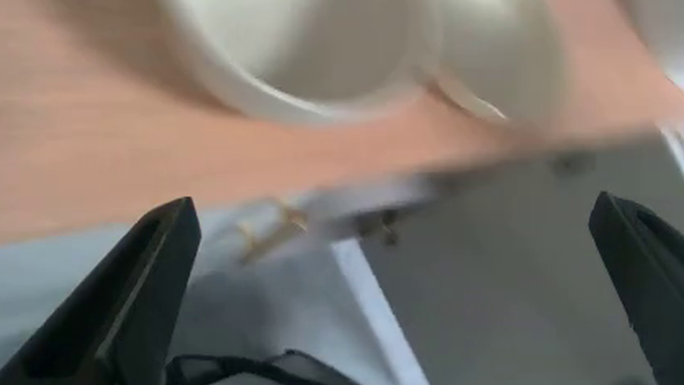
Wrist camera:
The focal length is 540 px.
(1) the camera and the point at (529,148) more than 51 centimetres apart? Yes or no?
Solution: No
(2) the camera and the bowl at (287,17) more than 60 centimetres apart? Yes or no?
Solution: No
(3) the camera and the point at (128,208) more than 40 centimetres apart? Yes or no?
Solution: No
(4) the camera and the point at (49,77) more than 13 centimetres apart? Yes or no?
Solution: Yes
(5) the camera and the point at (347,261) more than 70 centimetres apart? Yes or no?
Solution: Yes
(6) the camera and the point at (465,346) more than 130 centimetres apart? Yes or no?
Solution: No
